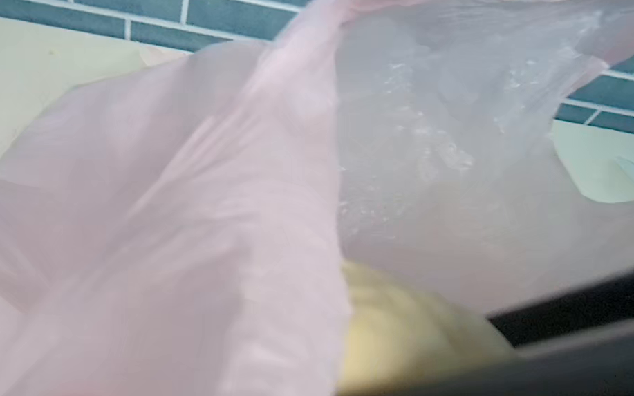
Input: What's the z-distance of the spot at pixel x=589, y=137 from the camera? Measure in inches.
Output: 26.9 inches.
Input: The spot at pixel x=583, y=385 vs the spot at pixel x=131, y=35: is the first one nearer the camera? (Y/N)
Output: Y.
Input: What's farther from the viewpoint: the spot at pixel x=564, y=385 or the spot at pixel x=61, y=38?
Output: The spot at pixel x=61, y=38.
Input: Camera-to-spot at pixel x=127, y=32 range? Measure in inches.
Output: 20.9 inches.
Input: what is distance of the spot at pixel x=53, y=6 to the camera
Measure in inches.
Output: 19.5 inches.
